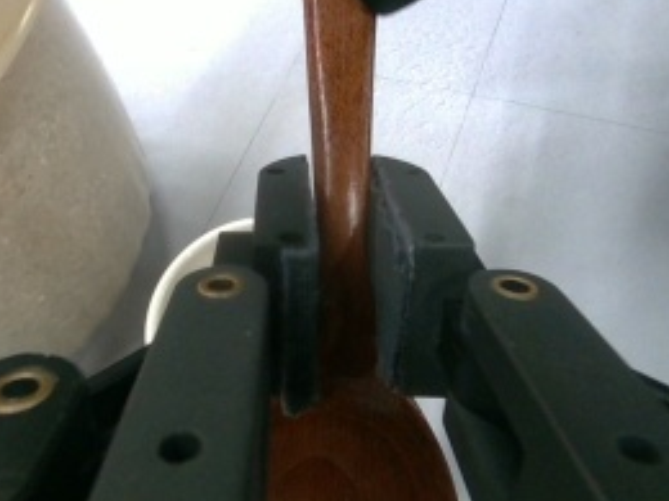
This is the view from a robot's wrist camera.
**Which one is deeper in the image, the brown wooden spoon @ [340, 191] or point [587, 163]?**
Point [587, 163]

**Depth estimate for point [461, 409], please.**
Around 8.3 cm

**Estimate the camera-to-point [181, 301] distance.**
Around 7.6 cm

